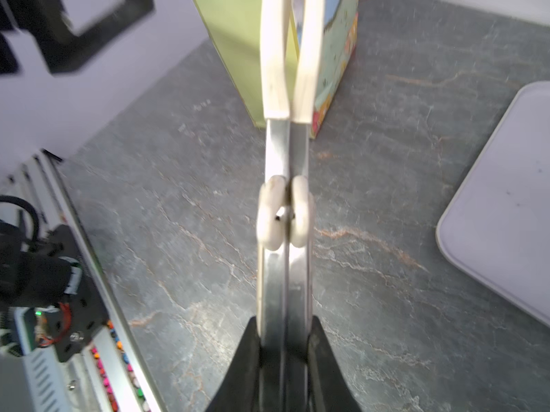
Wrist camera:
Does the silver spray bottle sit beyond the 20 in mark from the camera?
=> Silver spray bottle not found.
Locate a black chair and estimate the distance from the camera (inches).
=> Not visible.
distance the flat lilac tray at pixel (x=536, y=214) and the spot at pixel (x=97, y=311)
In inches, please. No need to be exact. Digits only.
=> 21
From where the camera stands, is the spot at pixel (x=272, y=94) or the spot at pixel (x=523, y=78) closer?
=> spot at pixel (x=272, y=94)
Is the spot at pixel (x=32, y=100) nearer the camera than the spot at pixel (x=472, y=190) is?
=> Nope.
